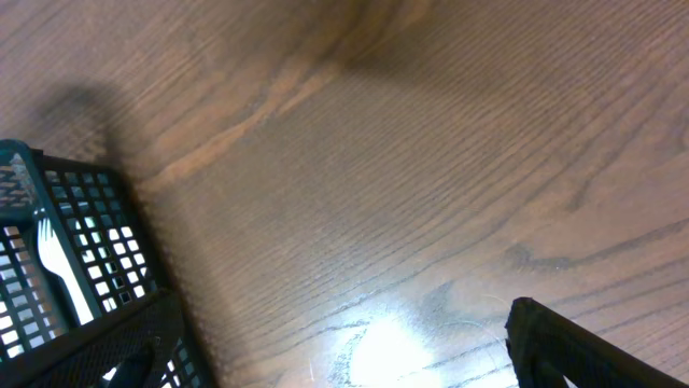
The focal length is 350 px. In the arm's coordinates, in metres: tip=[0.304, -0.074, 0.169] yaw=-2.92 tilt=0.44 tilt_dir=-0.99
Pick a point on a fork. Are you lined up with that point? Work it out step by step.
Fork: at (51, 253)
Going straight down, the gripper lands at: (380, 233)
Offset right in the image ≈ -0.294 m
Offset up in the image ≈ -0.024 m
Image right, in the arm's axes = (cos(yaw), sin(yaw)) = (cos(-2.92), sin(-2.92)) = (-0.976, -0.220)
Image up, in the arm's axes = (-sin(yaw), cos(yaw)) = (0.220, -0.976)
Move = offset right · image right + offset up · image up = -0.294 · (-0.976, -0.220) + (-0.024) · (0.220, -0.976) = (0.282, 0.088) m
Target = tip + move = (0.304, -0.074) + (0.282, 0.088) = (0.586, 0.014) m
Distance to move = √(0.282² + 0.088²) = 0.295 m
Lined up (within 0.02 m)? 0.295 ≥ 0.02, so no
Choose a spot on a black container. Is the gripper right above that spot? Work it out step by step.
Black container: at (70, 192)
Going straight down, the gripper lands at: (380, 233)
Offset right in the image ≈ -0.217 m
Offset up in the image ≈ 0.033 m
Image right, in the arm's axes = (cos(yaw), sin(yaw)) = (cos(-2.92), sin(-2.92)) = (-0.976, -0.220)
Image up, in the arm's axes = (-sin(yaw), cos(yaw)) = (0.220, -0.976)
Move = offset right · image right + offset up · image up = -0.217 · (-0.976, -0.220) + 0.033 · (0.220, -0.976) = (0.219, 0.016) m
Target = tip + move = (0.304, -0.074) + (0.219, 0.016) = (0.523, -0.058) m
Distance to move = √(0.219² + 0.016²) = 0.220 m
Lined up (within 0.02 m)? 0.220 ≥ 0.02, so no
